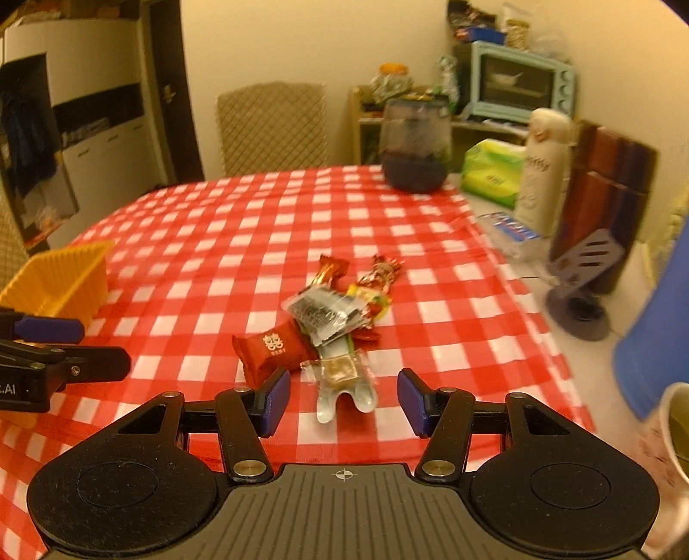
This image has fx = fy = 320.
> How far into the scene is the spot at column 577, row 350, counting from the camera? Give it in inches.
Roughly 10 in.
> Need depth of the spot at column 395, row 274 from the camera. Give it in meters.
Roughly 0.34 m.
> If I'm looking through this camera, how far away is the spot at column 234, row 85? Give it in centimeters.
Roughly 114 cm.
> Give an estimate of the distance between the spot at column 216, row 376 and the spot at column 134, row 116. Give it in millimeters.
Roughly 3279 mm.
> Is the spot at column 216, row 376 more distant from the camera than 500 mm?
No.
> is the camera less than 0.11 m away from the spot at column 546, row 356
No.
